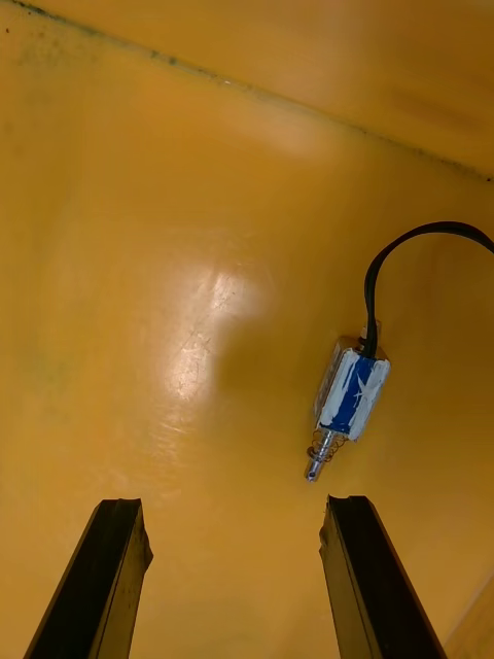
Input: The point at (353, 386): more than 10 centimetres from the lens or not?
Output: Yes
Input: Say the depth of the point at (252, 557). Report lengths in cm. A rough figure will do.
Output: 16
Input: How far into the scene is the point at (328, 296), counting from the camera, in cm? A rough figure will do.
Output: 14
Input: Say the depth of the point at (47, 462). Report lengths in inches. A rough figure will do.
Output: 7
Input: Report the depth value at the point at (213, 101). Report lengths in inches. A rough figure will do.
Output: 5
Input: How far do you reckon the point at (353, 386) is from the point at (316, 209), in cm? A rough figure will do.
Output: 6
